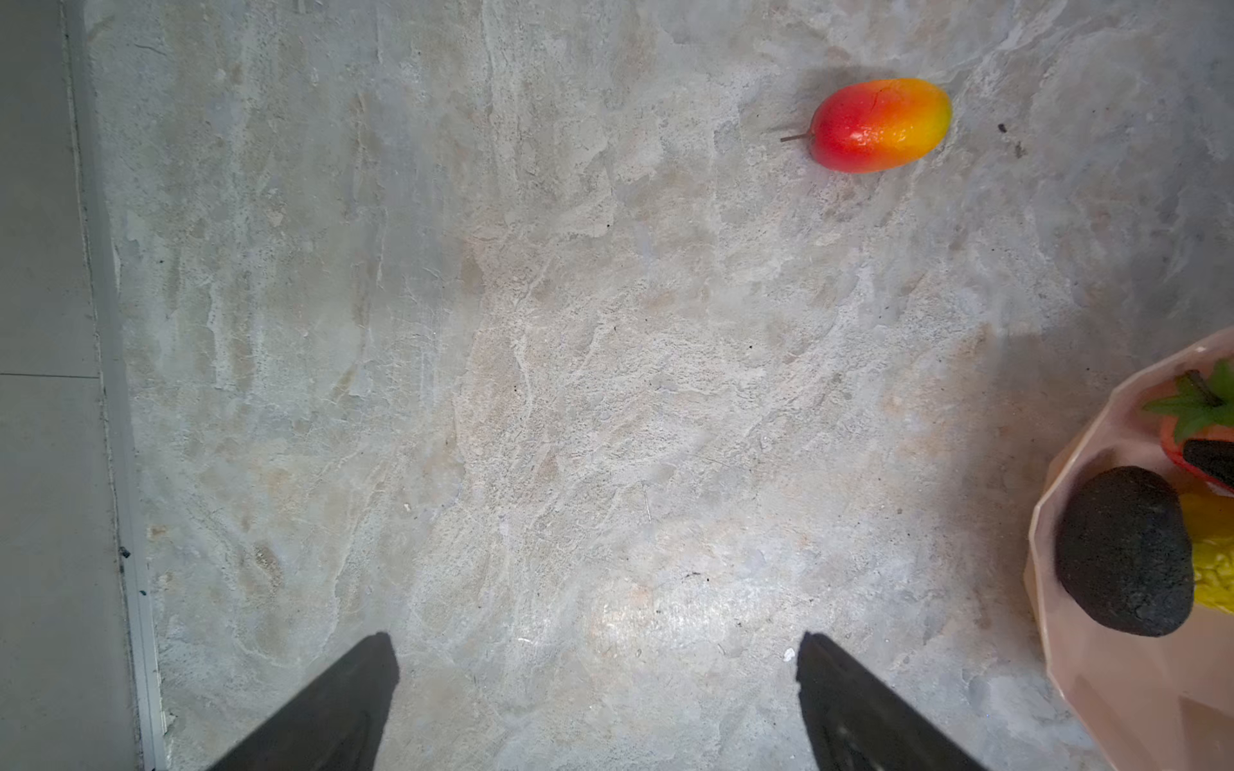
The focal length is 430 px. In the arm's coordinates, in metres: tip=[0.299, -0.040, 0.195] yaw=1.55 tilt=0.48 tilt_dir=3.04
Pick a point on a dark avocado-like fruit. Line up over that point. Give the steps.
Dark avocado-like fruit: at (1112, 518)
Where the gripper would land: (587, 484)
Gap right in the image ≈ 0.304 m
Gap up in the image ≈ -0.014 m
Image right, in the arm's axes = (cos(yaw), sin(yaw)) = (cos(1.55), sin(1.55)) = (0.021, 1.000)
Image up, in the arm's axes = (-sin(yaw), cos(yaw)) = (-1.000, 0.021)
Move = gap right × image right + gap up × image up = 0.304 × (0.021, 1.000) + (-0.014) × (-1.000, 0.021) = (0.020, 0.304) m
Goal = tip + move = (0.299, -0.040) + (0.020, 0.304) = (0.319, 0.264) m
Length of the move = √(0.020² + 0.304²) = 0.305 m
Lined up before moving (within 0.02 m)? 0.305 ≥ 0.02, so no
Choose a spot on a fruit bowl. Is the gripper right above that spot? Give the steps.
Fruit bowl: at (1116, 686)
Where the gripper would land: (587, 484)
Gap right in the image ≈ 0.323 m
Gap up in the image ≈ -0.113 m
Image right, in the arm's axes = (cos(yaw), sin(yaw)) = (cos(1.55), sin(1.55)) = (0.021, 1.000)
Image up, in the arm's axes = (-sin(yaw), cos(yaw)) = (-1.000, 0.021)
Move = gap right × image right + gap up × image up = 0.323 × (0.021, 1.000) + (-0.113) × (-1.000, 0.021) = (0.120, 0.321) m
Goal = tip + move = (0.299, -0.040) + (0.120, 0.321) = (0.419, 0.281) m
Length of the move = √(0.120² + 0.321²) = 0.343 m
Lined up (within 0.02 m)? 0.343 ≥ 0.02, so no
